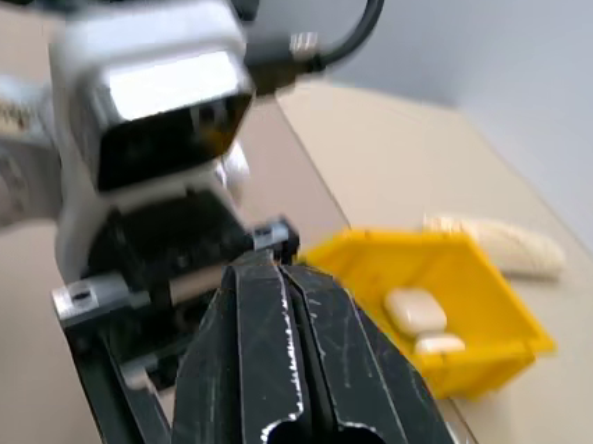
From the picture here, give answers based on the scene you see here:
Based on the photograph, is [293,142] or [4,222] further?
[293,142]

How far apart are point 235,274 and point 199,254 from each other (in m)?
0.09

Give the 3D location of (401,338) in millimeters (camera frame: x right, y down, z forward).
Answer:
(82, 92, 440)

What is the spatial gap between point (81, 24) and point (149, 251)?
2.57 inches

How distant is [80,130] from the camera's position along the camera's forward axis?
134mm

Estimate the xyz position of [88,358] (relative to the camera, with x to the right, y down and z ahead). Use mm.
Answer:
(-60, 39, 152)

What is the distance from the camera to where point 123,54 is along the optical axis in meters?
0.12

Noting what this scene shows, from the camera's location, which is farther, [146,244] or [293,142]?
[293,142]

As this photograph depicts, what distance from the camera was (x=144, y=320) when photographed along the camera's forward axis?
6.18 inches

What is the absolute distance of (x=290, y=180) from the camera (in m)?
0.55

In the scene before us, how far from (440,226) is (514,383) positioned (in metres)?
0.17

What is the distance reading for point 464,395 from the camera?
0.41 meters

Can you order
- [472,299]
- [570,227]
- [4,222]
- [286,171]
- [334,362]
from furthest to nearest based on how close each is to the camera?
[570,227] > [286,171] > [472,299] > [4,222] > [334,362]

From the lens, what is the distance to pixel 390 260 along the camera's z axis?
0.43 metres

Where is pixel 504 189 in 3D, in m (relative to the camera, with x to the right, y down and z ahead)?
(0.271, -0.041, 0.755)

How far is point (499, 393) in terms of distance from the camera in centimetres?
44.3

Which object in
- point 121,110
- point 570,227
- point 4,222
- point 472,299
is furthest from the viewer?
point 570,227

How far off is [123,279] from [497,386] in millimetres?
324

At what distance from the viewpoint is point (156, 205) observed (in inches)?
6.87

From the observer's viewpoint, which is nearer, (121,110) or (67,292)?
(121,110)

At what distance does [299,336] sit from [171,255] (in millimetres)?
97

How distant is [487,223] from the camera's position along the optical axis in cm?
58.7

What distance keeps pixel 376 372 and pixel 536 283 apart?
58.8cm
